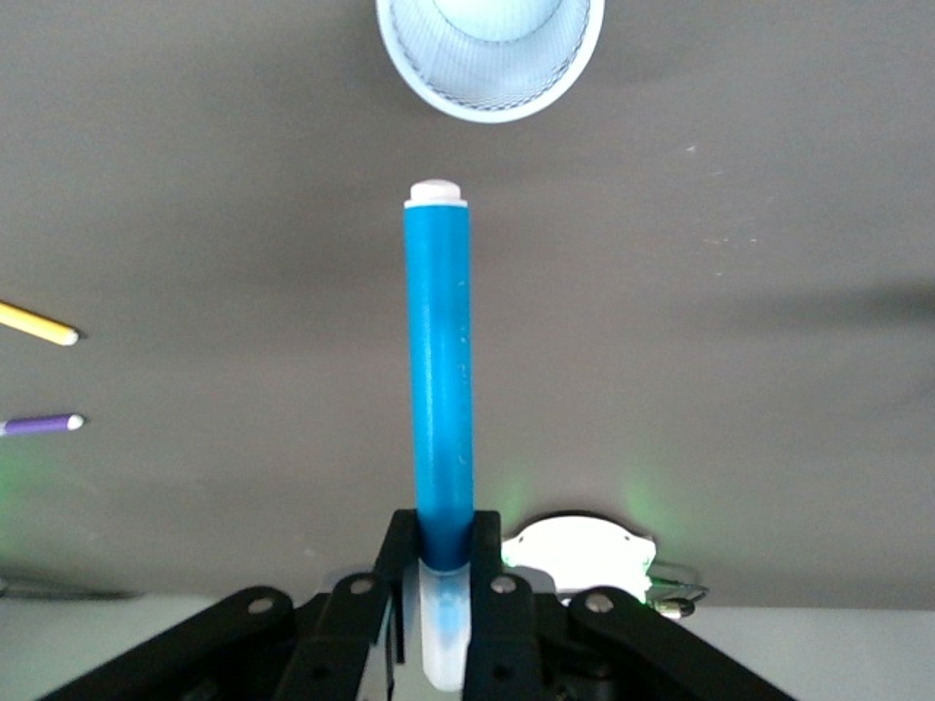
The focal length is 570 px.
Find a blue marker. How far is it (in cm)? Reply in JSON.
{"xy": [436, 211], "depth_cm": 13.1}
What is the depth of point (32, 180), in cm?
41.1
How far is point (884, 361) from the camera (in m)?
0.457
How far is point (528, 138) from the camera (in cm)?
35.7
